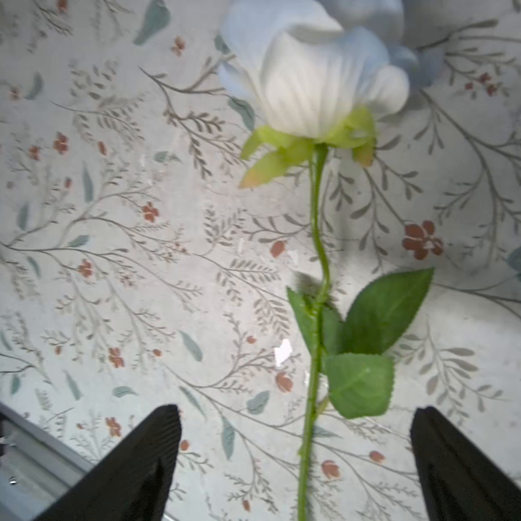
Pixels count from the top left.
1. The green flower stem @ (x=324, y=288) closer than 20cm to the fingertips?
yes
